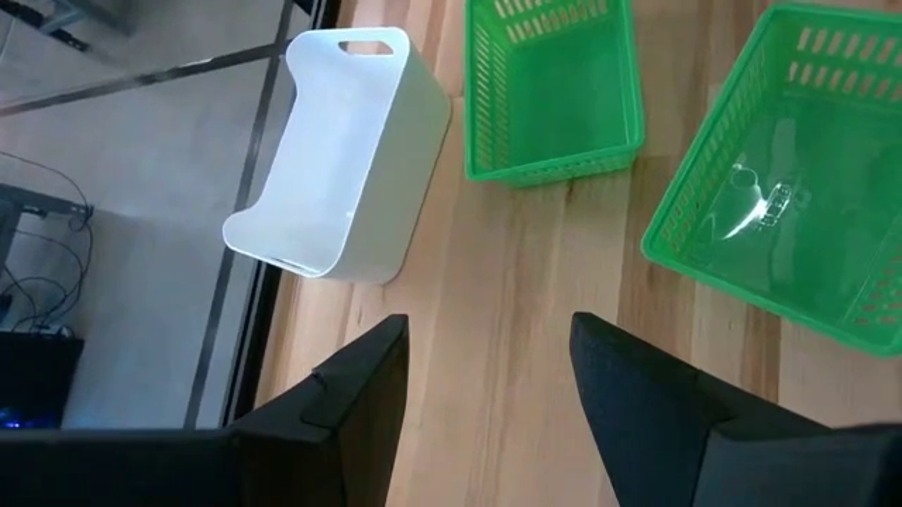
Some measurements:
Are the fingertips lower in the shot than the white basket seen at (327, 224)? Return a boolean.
true
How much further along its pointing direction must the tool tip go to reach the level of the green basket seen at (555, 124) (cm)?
26.4
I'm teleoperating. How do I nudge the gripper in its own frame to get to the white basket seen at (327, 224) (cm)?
left: 13.3, down: 6.5, forward: 32.8
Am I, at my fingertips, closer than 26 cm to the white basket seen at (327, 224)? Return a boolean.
false
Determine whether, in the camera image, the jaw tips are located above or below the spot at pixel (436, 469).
above
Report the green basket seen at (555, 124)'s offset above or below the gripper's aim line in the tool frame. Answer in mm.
up: 32
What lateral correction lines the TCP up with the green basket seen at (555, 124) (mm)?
right: 66
